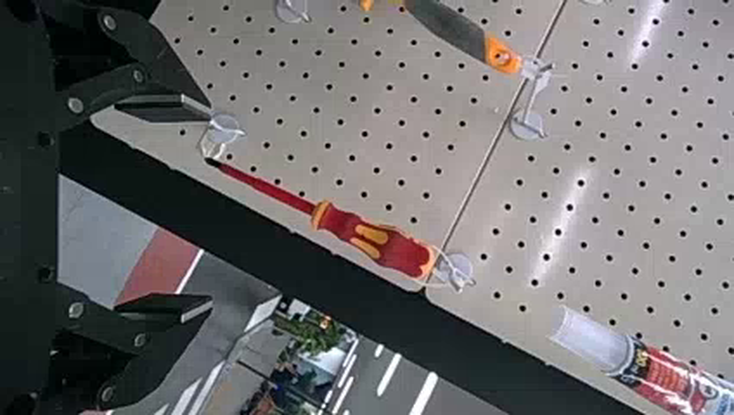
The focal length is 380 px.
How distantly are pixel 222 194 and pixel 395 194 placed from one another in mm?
201

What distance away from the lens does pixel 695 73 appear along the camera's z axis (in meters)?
0.404

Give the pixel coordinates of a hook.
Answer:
(456, 270)

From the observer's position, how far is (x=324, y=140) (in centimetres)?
39.8

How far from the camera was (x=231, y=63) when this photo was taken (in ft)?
1.337

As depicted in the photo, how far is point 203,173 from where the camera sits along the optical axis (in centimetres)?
39.6

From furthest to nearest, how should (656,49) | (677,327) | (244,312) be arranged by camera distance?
(244,312) > (656,49) > (677,327)

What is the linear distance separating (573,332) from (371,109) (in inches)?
10.97

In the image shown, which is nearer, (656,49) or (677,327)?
(677,327)

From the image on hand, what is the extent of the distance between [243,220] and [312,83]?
0.564 feet

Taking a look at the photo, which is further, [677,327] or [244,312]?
[244,312]

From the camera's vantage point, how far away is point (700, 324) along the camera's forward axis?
37.6 cm

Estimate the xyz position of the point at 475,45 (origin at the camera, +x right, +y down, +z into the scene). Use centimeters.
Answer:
(8.5, -13.3, 31.2)

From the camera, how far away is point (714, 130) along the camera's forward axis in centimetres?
39.6

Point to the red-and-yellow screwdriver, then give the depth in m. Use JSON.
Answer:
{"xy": [386, 248], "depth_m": 0.283}

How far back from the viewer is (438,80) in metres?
0.405

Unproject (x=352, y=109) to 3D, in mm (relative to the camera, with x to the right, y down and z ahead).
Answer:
(-22, -103, 402)

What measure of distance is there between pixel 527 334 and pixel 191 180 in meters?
0.403

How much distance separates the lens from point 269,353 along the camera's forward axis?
5.495 metres
